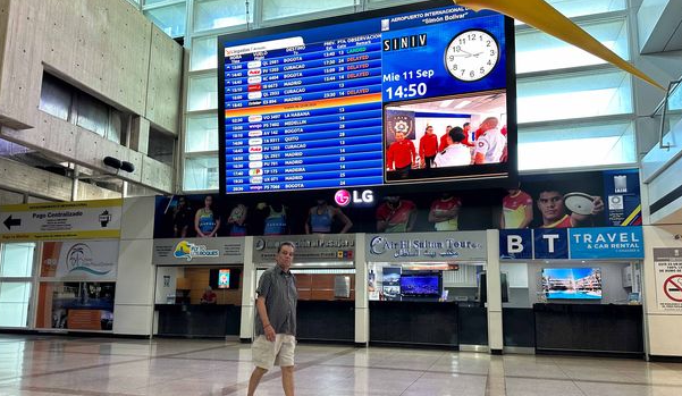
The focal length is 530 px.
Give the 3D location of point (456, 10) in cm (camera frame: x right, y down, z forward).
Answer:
(198, -320, 912)

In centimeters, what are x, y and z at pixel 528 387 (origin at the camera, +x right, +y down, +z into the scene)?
(222, 225, 633)

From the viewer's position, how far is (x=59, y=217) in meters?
13.6

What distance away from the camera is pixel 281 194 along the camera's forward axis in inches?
400

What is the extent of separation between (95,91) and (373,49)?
598cm

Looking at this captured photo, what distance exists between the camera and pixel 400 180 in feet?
30.8

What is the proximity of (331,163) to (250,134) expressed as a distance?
1856 mm

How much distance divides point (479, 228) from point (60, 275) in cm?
1034

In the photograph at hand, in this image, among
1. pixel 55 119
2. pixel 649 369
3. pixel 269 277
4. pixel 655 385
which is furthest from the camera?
pixel 55 119

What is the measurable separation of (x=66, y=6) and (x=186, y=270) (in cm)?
758

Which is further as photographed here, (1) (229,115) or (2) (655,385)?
(1) (229,115)

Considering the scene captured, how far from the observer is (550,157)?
11.7 m

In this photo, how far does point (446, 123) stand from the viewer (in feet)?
30.1

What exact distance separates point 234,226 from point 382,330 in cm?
422

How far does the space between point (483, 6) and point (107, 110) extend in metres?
12.1

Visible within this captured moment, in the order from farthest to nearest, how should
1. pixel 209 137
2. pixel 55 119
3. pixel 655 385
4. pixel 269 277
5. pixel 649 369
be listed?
pixel 209 137, pixel 55 119, pixel 649 369, pixel 655 385, pixel 269 277

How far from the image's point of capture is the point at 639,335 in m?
10.1

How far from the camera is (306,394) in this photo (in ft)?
18.2

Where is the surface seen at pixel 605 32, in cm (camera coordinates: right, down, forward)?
(588, -368, 1188)

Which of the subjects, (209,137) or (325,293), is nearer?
(325,293)

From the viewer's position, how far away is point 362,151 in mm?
9690

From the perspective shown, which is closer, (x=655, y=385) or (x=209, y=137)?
(x=655, y=385)

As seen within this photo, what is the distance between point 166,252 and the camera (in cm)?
1282
